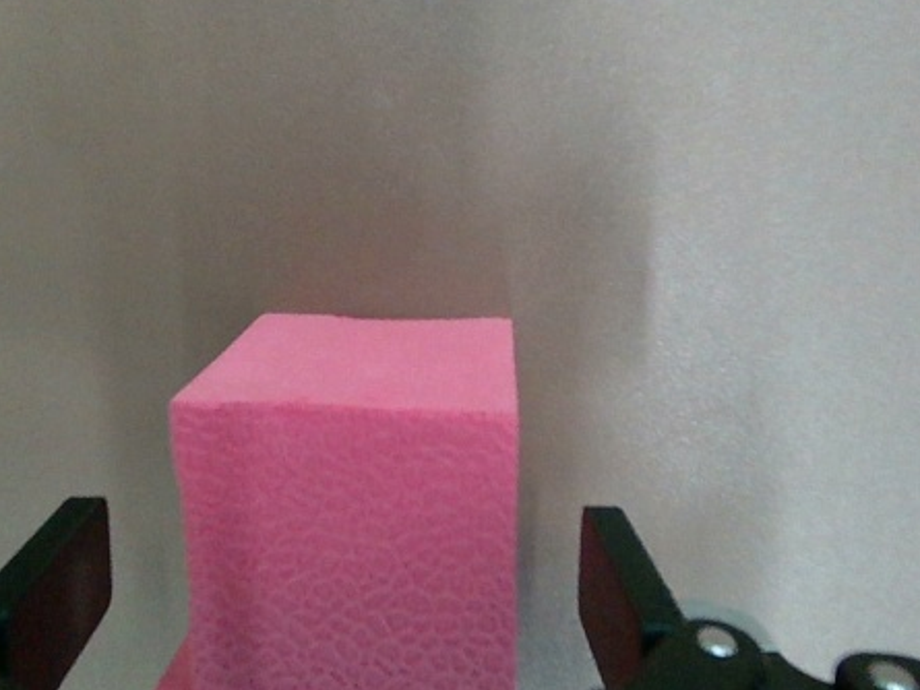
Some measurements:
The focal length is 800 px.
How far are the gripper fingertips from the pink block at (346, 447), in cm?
About 3.8 cm.
